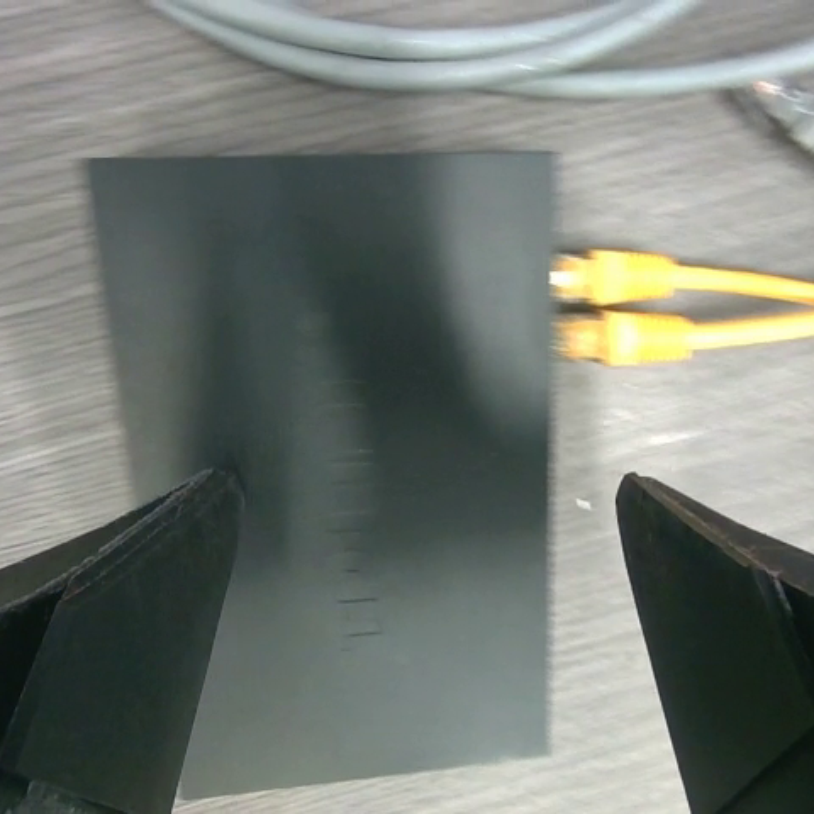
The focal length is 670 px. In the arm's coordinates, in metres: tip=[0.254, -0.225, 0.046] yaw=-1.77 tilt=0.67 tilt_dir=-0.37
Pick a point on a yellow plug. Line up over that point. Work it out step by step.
Yellow plug: pixel (616, 338)
Where the gripper would land: (422, 478)
Error right in the picture ≈ 0.049 m
Error up in the picture ≈ 0.032 m
Picture right, in the arm's axes = (cos(yaw), sin(yaw)) = (cos(-1.77), sin(-1.77)) = (-0.198, -0.980)
Picture up, in the arm's axes = (-sin(yaw), cos(yaw)) = (0.980, -0.198)
Move = error right · picture right + error up · picture up = 0.049 · (-0.198, -0.980) + 0.032 · (0.980, -0.198) = (0.022, -0.054) m
Target = tip + move = (0.254, -0.225) + (0.022, -0.054) = (0.276, -0.279) m
Length of the move = √(0.022² + (-0.054)²) = 0.058 m
Lined up already (within 0.02 m)? 0.058 ≥ 0.02, so no
